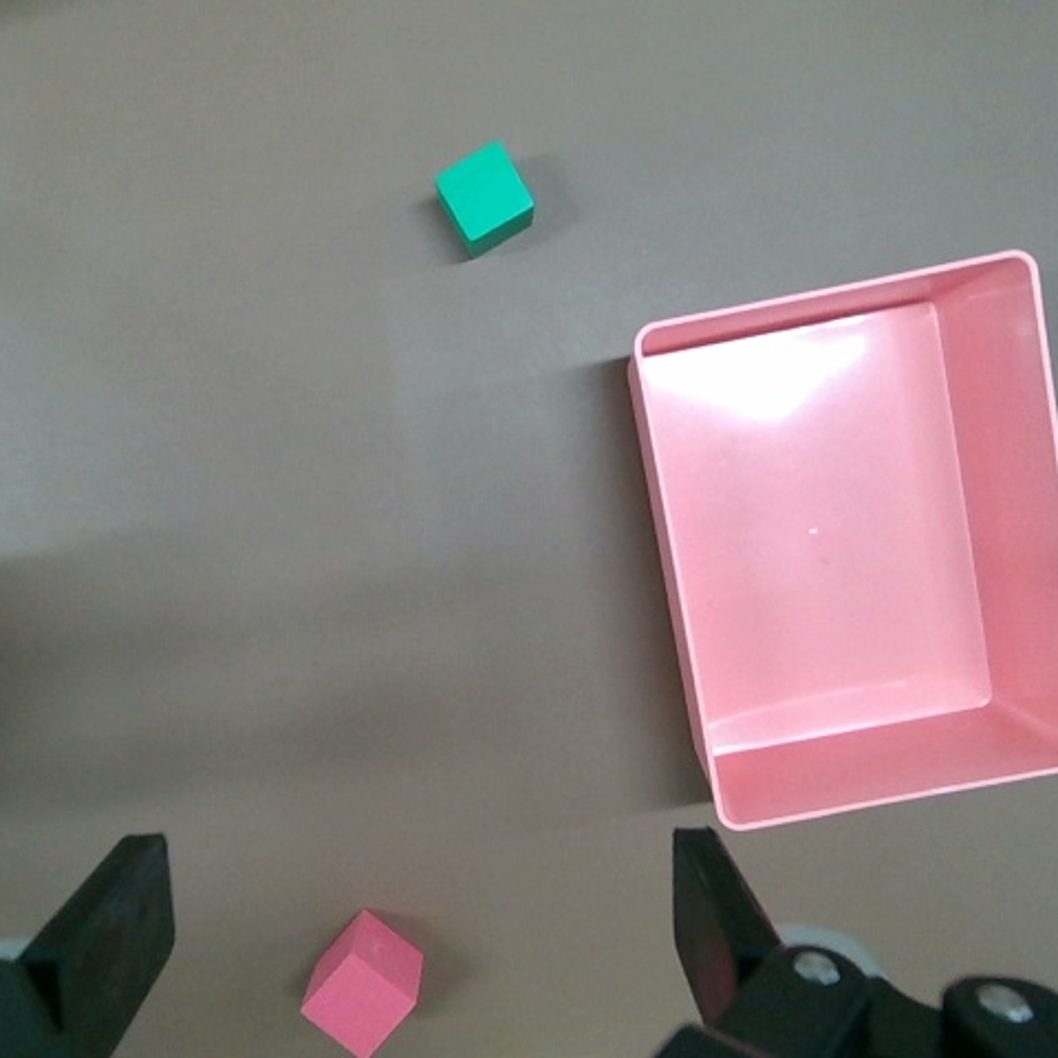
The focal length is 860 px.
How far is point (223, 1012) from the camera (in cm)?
66.7
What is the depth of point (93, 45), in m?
0.59
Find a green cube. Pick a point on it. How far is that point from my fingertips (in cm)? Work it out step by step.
Where the fingertips would meet: pixel (423, 842), depth ≈ 16.4 cm
Green cube: pixel (481, 188), depth ≈ 54.4 cm
Ahead = object depth - fingertip depth = 54.4 - 16.4 = 38.0 cm
Right of the fingertips ≈ 1.2 cm
Down from the fingertips ≈ -28.0 cm
Total distance = √(ahead² + right² + down²) = √(38.0² + 1.2² + (-28.0)²) = 47.2 cm
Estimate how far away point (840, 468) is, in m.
0.61
